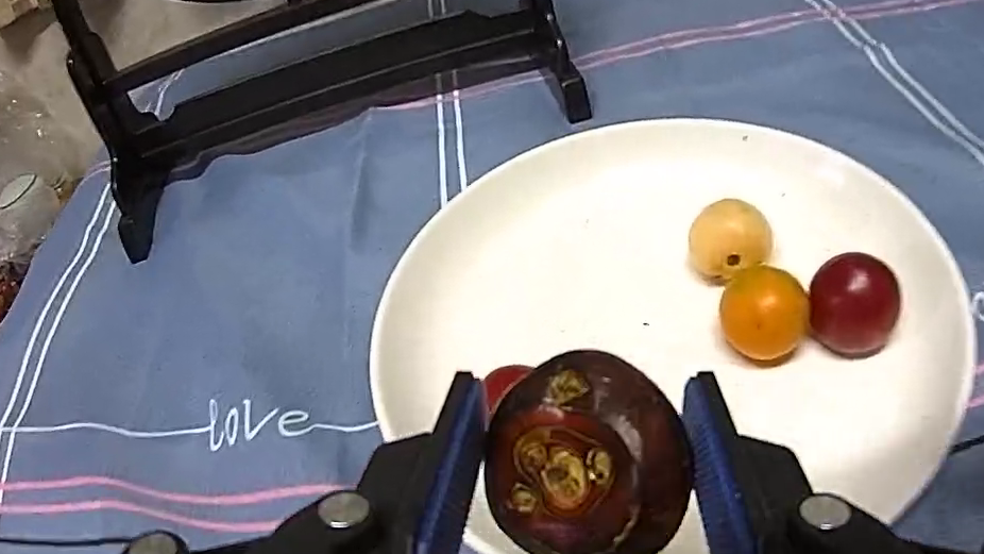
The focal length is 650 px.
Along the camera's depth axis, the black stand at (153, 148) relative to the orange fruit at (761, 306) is farther.
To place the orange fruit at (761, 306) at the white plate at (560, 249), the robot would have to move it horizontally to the left in the image.
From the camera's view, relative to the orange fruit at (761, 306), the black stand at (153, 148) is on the left.
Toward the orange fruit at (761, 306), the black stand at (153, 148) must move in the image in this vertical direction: down.
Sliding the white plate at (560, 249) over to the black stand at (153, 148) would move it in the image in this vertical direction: up.
